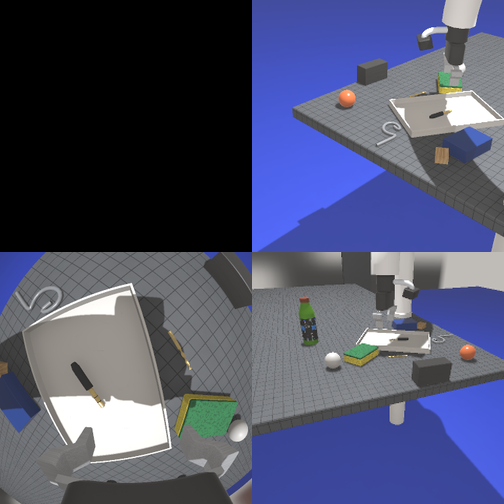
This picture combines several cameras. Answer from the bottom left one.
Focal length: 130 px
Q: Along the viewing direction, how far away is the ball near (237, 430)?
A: 14.9 cm
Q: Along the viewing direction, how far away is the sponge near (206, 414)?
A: 14.6 cm
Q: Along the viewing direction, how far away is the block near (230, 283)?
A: 10.5 cm
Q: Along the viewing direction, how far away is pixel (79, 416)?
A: 17.4 cm
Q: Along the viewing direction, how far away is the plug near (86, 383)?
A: 15.1 cm
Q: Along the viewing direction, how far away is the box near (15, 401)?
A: 14.2 cm
